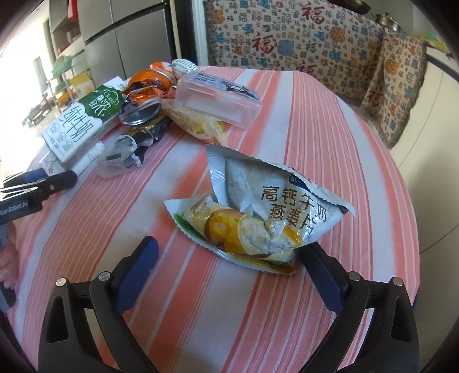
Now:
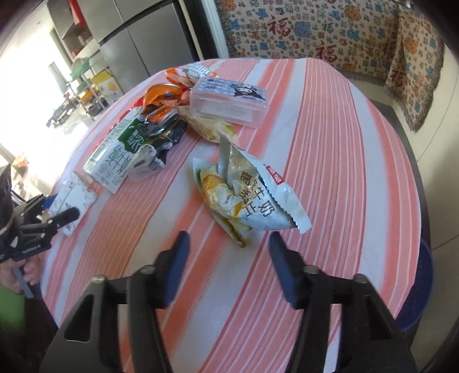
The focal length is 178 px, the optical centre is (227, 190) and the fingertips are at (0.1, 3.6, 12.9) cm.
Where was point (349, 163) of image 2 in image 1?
[347, 167]
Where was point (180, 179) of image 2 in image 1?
[158, 180]
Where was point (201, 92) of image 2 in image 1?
[190, 82]
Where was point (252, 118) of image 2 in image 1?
[241, 119]
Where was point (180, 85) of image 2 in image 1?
[166, 77]
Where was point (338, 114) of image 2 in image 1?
[330, 122]
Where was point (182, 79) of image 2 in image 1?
[167, 74]
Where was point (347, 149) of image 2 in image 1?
[343, 154]
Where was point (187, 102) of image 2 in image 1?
[171, 96]
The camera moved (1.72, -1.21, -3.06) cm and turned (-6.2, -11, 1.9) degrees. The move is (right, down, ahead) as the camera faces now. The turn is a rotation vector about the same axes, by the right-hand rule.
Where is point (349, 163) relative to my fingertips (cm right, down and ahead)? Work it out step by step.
Match in image 1: (347, 167)
Lens distortion: significant, but it mostly cancels in the depth
With the camera's turn undone = (347, 167) rotated by (6.2, 11, -1.9) degrees = (407, 136)
Disparity in x = 407 - 349 = 58 px
Pixels from centre = 407 - 227 = 180 px
Depth = (focal length × move right - pixels from centre × move ahead) / disparity = (178 × 1.72 - 180 × (-3.06)) / 58 = (306.16 - (-550.8)) / 58 = 856.96 / 58 = 14.8 cm
Right of the camera ≈ 12.3 cm
Down from the camera ≈ -2.8 cm
From the fingertips = (right, down, depth) - fingertips = (12.3, -2.8, 14.8) - (0.1, 3.6, 12.9) = (12.2, -6.4, 1.9) cm
Between the fingers? no
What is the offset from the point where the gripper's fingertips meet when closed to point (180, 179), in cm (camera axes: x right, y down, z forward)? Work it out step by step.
Match in image 1: (158, 180)
Lens distortion: small
With the camera's turn undone = (158, 180) rotated by (6.2, 11, -1.9) degrees = (194, 163)
Disparity in y = 163 - 179 = -16 px
Pixels from centre = 163 - 190 = -27 px
Depth = (focal length × move down - pixels from centre × move ahead) / disparity = (178 × (-1.21) - (-27) × (-3.06)) / (-16) = (-215.38 - 82.62) / (-16) = -298 / (-16) = 18.6 cm
Right of the camera ≈ -5.1 cm
Down from the camera ≈ -1.2 cm
From the fingertips = (right, down, depth) - fingertips = (-5.1, -1.2, 18.6) - (0.1, 3.6, 12.9) = (-5.2, -4.8, 5.7) cm
Between the fingers? no
